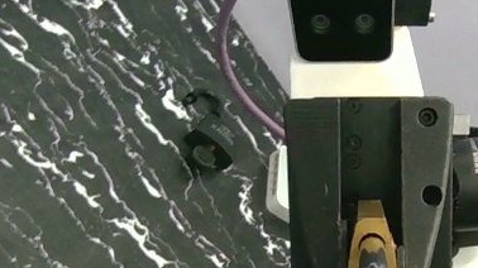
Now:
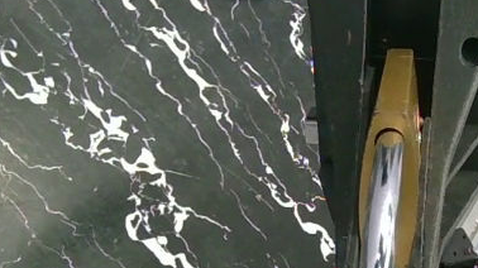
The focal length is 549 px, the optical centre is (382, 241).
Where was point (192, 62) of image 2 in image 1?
[152, 244]
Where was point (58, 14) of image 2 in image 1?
[31, 221]
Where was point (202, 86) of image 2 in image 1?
[161, 264]
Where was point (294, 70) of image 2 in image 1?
[245, 235]
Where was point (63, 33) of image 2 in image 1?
[35, 237]
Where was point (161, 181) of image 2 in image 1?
out of view
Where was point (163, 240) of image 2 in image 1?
out of view
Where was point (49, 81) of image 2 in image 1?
out of view
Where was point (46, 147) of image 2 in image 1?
out of view
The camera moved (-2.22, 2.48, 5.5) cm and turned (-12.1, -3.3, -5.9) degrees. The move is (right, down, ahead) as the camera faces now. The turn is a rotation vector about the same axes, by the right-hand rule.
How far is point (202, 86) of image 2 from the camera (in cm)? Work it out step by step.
Match in image 1: (161, 264)
Lens distortion: small
Corrected for the turn = (161, 264) rotated by (12.1, 3.3, 5.9) degrees = (198, 127)
Parallax in y = 127 - 86 = 41 px
Pixels from centre = 127 - 241 = -114 px
Depth = (focal length × move down - pixels from centre × move ahead) / parallax = (549 × 2.48 - (-114) × 5.5) / 41 = (1361.52 - (-627)) / 41 = 1988.52 / 41 = 48.5 cm
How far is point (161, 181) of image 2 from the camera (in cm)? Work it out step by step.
Match in image 1: out of view, so can't triangulate
Estimated depth ≈ 42.7 cm
